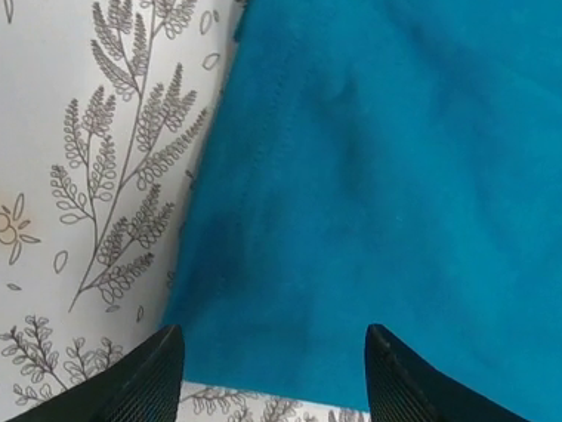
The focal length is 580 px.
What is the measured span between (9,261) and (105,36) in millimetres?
67

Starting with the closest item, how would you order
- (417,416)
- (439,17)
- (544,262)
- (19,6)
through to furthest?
(417,416), (19,6), (439,17), (544,262)

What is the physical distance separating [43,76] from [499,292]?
0.519ft

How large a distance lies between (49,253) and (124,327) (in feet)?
0.10

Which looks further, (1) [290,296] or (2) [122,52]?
(1) [290,296]

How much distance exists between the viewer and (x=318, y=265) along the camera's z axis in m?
0.18

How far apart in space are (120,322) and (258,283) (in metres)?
0.04

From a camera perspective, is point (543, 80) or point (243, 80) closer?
point (243, 80)

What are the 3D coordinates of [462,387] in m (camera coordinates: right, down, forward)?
(0.031, 0.030, 0.098)

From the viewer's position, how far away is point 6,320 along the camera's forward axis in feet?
0.53

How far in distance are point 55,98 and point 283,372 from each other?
105mm

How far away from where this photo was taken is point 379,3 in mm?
172

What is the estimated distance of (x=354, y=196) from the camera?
179mm

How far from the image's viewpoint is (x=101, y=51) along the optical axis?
0.16 meters

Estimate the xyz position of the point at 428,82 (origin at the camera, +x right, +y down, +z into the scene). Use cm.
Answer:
(4.4, -3.9, 18.0)

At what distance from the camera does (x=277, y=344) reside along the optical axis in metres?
0.18

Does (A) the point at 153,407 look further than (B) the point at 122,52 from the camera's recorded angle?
No

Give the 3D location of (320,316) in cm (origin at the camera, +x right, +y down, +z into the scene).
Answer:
(1.2, 3.4, 18.3)

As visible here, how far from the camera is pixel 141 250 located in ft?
0.55

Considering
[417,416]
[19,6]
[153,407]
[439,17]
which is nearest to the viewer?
[417,416]

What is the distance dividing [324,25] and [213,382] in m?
0.11

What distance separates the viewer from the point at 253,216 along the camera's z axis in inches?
6.82

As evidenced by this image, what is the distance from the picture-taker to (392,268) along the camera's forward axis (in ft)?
0.61
